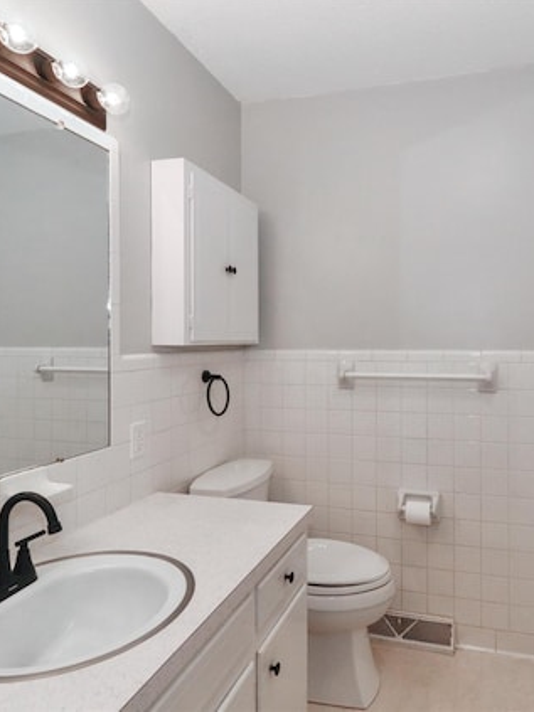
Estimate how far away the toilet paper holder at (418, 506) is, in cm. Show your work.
Edges: (397, 507), (438, 507)
Actual size ≈ 18.0 cm
Apparent size = 438 - 397 = 41 px
Focal length ≈ 500 px
Depth = focal length · actual size / apparent size = 500 · 18.0 / 41 = 219.5 cm
